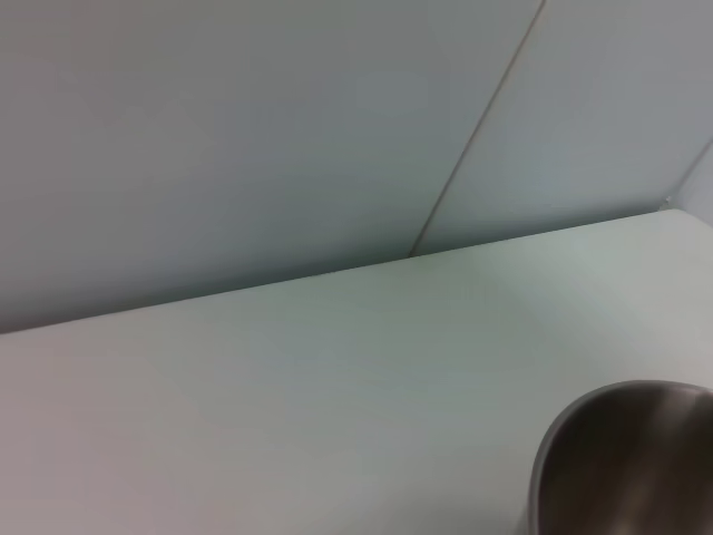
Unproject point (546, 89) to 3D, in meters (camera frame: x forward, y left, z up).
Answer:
(0.438, -0.126, 0.116)

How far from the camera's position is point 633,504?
287 mm

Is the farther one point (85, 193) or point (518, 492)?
point (518, 492)

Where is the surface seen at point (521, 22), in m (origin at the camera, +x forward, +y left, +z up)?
(0.375, -0.095, 0.136)

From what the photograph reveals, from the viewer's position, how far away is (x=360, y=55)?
0.32 m

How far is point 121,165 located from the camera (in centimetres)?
28.2

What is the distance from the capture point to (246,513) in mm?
266

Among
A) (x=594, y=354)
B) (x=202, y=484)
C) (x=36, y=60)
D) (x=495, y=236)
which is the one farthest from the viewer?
(x=495, y=236)

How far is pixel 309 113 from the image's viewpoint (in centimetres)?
32.3

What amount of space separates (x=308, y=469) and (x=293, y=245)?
0.14 m

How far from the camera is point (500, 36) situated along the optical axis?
37.2 cm

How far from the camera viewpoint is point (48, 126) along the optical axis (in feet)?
0.83

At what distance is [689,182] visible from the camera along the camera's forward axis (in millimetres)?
709

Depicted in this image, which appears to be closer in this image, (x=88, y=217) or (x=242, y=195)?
(x=88, y=217)

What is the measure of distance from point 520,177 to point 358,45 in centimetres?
22.4

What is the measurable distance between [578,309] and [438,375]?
157mm

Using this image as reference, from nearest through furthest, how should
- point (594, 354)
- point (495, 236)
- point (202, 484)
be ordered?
point (202, 484), point (594, 354), point (495, 236)

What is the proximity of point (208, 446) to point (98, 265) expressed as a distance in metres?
0.10

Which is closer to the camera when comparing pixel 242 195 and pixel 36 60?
pixel 36 60

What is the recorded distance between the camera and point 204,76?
0.28m

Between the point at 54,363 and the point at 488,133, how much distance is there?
11.22 inches

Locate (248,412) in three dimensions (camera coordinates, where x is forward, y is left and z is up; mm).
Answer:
(304, 45, -64)

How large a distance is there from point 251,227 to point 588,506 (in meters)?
0.20
